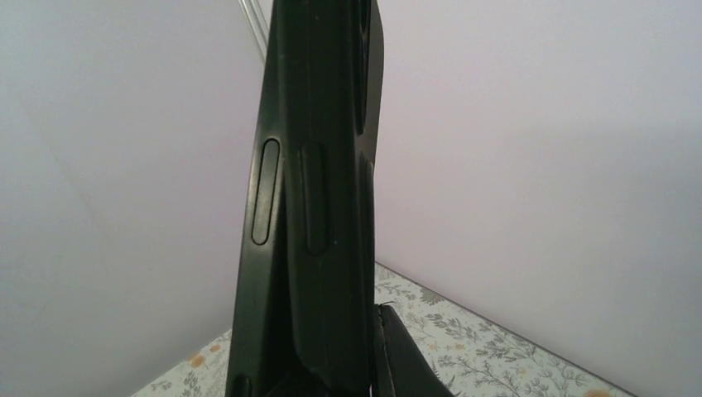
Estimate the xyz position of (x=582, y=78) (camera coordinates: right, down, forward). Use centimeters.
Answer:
(20.8, -11.1, 31.8)

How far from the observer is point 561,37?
0.316 m

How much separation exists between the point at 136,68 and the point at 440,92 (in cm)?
55.7

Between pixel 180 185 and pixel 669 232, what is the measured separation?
765 millimetres

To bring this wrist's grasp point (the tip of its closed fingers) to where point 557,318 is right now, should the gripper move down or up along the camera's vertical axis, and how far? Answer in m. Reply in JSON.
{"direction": "down", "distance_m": 0.124}

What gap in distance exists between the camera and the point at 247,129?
2.569ft

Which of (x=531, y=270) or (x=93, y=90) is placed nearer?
(x=531, y=270)

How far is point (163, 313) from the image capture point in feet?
2.489

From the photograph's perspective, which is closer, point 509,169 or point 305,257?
point 305,257

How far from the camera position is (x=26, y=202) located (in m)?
0.601

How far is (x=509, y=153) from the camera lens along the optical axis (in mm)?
414

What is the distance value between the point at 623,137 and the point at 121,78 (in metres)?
0.757

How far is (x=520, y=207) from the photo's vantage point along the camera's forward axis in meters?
0.439

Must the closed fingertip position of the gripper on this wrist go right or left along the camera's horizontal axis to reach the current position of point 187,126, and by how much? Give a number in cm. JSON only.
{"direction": "left", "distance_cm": 33.6}

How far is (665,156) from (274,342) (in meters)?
0.365

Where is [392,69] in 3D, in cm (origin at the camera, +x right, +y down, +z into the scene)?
(5.8, -18.8, 50.7)

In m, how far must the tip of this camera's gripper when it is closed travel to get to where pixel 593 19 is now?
0.334

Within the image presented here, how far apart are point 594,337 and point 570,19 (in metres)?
0.376

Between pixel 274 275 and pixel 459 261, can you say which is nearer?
pixel 274 275

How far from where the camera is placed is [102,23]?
610mm

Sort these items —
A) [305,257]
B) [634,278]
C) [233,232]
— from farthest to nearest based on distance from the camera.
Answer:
[233,232]
[634,278]
[305,257]

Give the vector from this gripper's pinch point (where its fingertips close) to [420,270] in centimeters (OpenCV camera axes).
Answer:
(13.5, 10.5, 61.6)

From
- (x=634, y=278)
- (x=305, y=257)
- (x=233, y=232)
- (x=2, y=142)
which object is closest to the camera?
(x=305, y=257)

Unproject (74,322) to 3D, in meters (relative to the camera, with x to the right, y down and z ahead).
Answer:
(-0.531, 0.231, 0.673)

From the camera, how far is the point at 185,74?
2.284ft

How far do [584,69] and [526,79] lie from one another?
54 millimetres

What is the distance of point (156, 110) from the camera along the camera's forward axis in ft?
2.233
